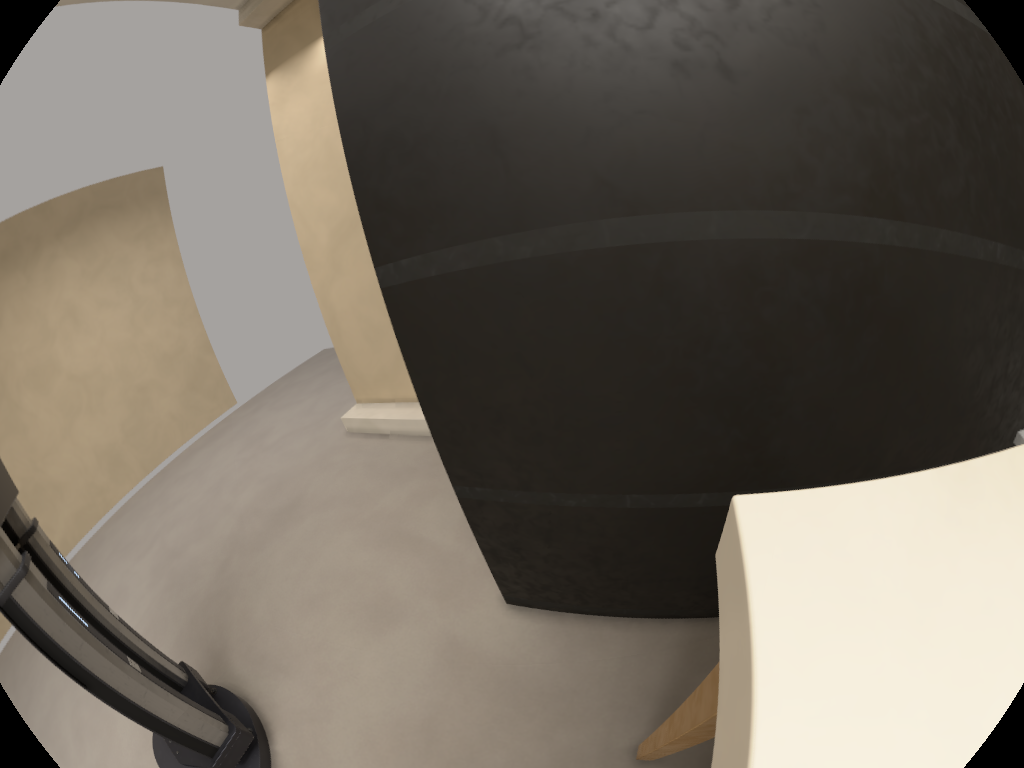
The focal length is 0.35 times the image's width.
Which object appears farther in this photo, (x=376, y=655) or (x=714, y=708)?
(x=376, y=655)

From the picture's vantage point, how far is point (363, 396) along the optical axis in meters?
1.95

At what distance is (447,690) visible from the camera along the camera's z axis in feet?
2.04

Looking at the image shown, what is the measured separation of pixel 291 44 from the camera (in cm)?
98.4

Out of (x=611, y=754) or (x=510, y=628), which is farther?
(x=510, y=628)

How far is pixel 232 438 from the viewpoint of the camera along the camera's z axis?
7.253 feet

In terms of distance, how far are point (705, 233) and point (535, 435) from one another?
353mm

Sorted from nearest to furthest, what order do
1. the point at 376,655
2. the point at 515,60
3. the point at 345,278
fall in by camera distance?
the point at 515,60, the point at 376,655, the point at 345,278

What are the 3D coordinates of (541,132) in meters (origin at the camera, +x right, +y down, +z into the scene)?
(0.032, -0.270, 0.317)

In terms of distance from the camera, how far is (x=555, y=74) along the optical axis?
27.8cm

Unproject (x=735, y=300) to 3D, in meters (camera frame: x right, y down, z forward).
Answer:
(0.252, -0.094, 0.341)

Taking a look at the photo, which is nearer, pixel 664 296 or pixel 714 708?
pixel 714 708

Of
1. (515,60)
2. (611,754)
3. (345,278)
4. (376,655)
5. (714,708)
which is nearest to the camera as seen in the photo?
(714,708)

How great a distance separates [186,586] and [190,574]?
0.08 meters

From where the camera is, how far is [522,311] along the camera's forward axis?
1.410 feet

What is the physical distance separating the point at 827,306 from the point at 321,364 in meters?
3.89

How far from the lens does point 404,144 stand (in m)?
0.36

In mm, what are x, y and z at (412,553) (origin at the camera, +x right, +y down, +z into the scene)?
(-327, 558, 1056)

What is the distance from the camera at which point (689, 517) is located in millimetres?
509

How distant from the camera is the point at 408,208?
1.323 feet

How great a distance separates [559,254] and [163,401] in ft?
12.29

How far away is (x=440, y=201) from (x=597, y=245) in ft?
0.64

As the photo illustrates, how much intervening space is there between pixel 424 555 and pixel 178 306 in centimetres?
344.5
